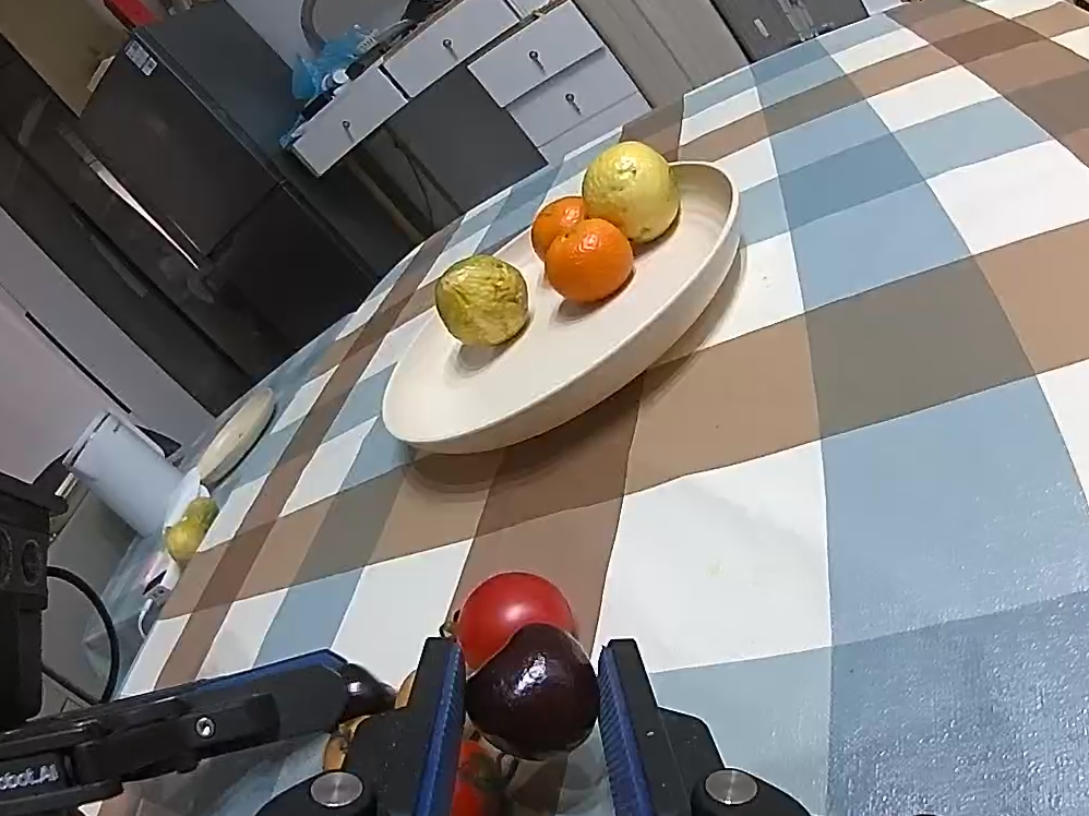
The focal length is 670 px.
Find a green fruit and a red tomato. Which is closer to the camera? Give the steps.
Green fruit: at (481, 294), depth ≈ 31.1 cm
Red tomato: at (505, 603), depth ≈ 17.2 cm
Depths: 17.2 < 31.1
Closer to the camera: red tomato
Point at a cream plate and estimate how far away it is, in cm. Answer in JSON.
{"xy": [451, 397], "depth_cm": 33.6}
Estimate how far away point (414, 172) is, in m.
2.200
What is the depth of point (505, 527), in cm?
24.1
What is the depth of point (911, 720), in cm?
11.1
